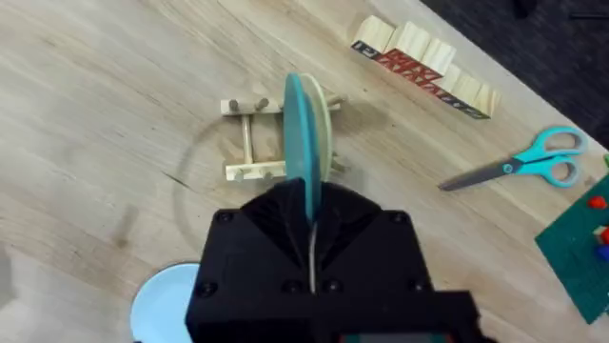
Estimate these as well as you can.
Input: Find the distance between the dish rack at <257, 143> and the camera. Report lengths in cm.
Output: 37.5 cm
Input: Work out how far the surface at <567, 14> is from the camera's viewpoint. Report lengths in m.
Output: 1.428 m
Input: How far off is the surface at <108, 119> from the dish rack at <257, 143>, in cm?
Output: 14.8 cm
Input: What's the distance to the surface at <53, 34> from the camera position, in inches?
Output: 13.0 in
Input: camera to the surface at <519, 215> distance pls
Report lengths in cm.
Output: 45.1 cm
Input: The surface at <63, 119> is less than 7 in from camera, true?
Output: no
